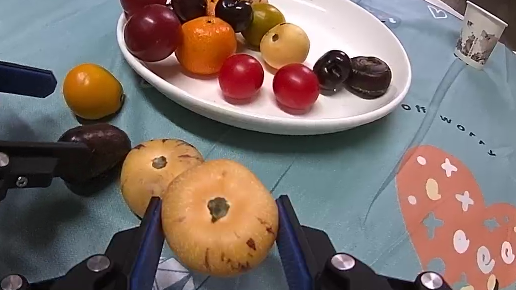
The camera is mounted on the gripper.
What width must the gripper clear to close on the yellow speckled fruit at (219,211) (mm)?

40

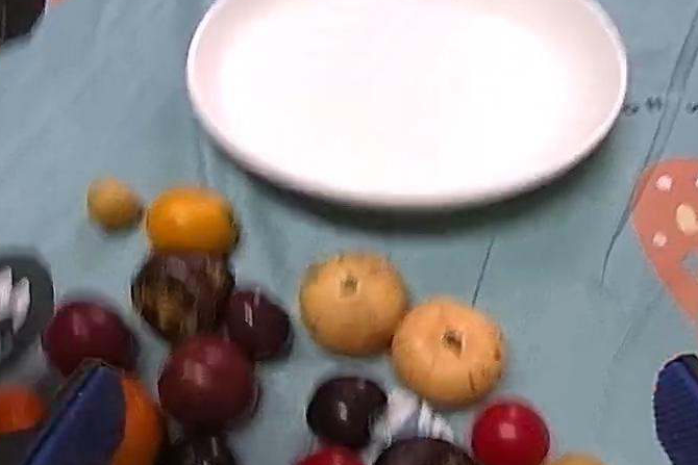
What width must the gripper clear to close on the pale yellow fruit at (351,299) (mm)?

44

